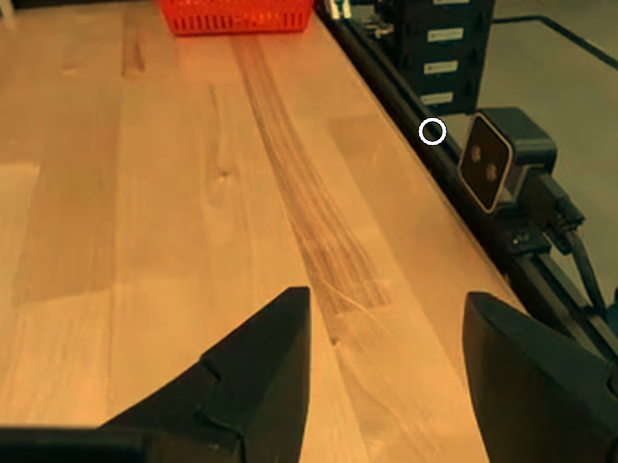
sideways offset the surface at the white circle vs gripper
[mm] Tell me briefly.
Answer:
Roughly 60 mm to the right for the surface at the white circle.
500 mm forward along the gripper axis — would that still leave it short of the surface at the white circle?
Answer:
no
